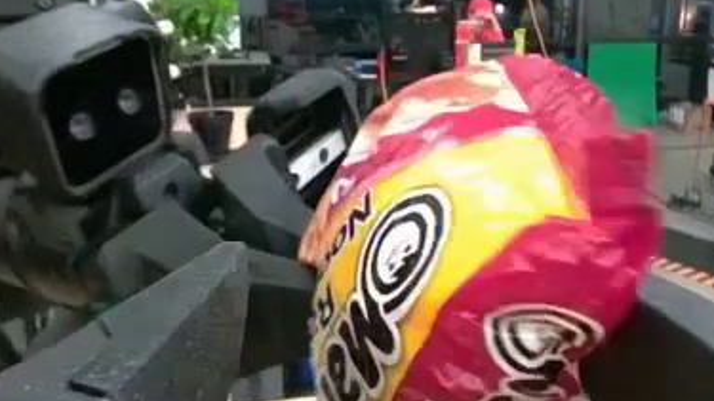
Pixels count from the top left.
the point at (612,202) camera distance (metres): 0.08
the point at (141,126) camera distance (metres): 0.20
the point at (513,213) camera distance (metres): 0.08
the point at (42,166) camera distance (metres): 0.18
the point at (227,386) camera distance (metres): 0.10
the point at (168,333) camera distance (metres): 0.07
